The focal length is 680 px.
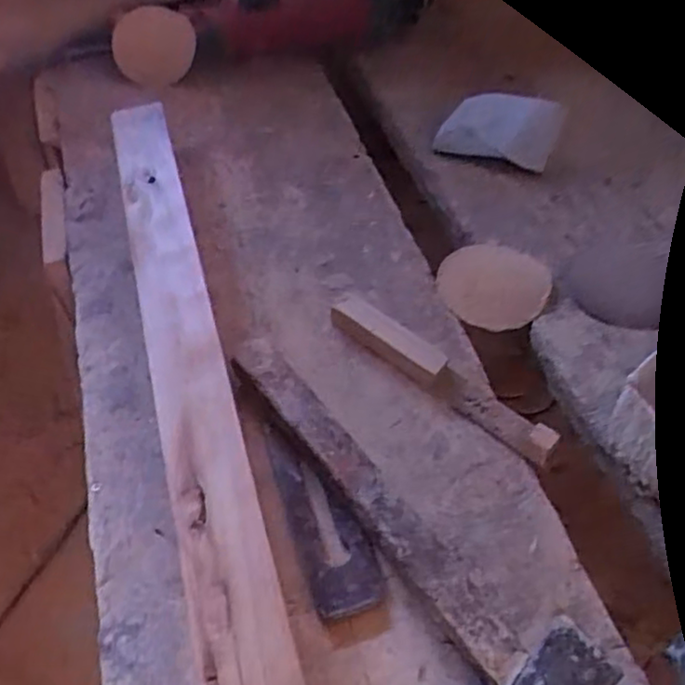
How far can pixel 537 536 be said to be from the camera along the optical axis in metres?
0.447

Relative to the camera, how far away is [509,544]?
17.51 inches

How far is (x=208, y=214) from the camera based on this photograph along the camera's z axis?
666 millimetres

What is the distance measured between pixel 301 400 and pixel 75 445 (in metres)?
0.965

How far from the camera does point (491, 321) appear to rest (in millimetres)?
557

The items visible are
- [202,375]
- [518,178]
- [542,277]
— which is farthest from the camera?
[518,178]

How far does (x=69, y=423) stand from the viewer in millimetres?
1390

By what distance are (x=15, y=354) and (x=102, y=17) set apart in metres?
0.930

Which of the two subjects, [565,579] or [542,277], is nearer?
[565,579]

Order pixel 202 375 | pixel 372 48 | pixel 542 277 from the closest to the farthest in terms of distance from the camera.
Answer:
1. pixel 202 375
2. pixel 542 277
3. pixel 372 48

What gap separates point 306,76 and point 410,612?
2.129 ft

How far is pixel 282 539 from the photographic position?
44.9 cm

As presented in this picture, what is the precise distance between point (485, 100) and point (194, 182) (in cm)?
30.5

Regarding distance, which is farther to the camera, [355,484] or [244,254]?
[244,254]

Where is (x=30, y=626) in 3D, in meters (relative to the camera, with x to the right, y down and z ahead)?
(-0.487, 0.444, 1.064)

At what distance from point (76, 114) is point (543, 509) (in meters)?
0.740

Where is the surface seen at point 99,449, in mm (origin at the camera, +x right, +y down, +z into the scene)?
(-180, 79, 504)

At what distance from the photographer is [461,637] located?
38.5 cm

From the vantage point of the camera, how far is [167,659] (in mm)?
409

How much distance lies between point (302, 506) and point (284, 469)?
0.101ft

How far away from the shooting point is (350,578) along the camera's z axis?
423 millimetres

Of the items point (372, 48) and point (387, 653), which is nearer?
point (387, 653)

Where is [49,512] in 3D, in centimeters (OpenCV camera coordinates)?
(-51.9, 30.1, 120.8)
